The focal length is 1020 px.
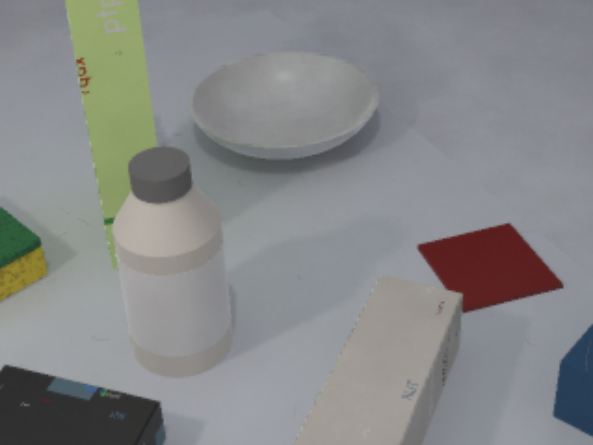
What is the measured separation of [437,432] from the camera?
19.81 inches

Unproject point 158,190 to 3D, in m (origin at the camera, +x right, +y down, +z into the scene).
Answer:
(-0.065, -0.015, 0.479)

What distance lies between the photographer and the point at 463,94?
757mm

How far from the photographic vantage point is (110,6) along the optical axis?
1.669 feet

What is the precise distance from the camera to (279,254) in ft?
2.015

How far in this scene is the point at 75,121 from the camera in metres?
0.746

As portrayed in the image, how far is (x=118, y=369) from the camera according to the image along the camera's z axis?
54.2cm

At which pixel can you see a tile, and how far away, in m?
[489, 267], 0.595 m

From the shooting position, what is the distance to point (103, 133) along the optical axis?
551mm

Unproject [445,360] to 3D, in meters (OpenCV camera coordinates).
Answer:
(0.072, 0.067, 0.514)

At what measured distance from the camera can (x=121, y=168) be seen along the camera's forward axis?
567 millimetres

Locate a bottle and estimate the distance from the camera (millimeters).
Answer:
(171, 267), 491 millimeters
